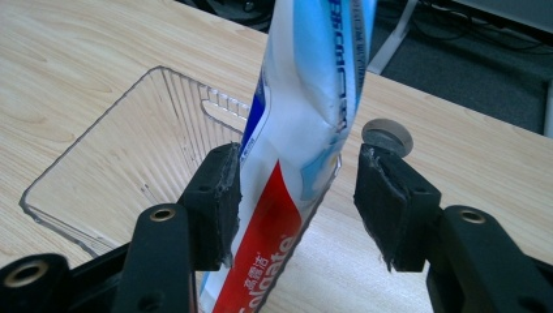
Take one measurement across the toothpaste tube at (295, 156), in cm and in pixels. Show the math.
Actual size ≈ 3.4 cm
Edges: (243, 143), (335, 167)
Size in pixels = √((335 − 243)² + (167 − 143)²) = 95 px
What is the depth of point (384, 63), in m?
1.278
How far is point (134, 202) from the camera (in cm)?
18.0
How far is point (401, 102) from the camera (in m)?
0.305
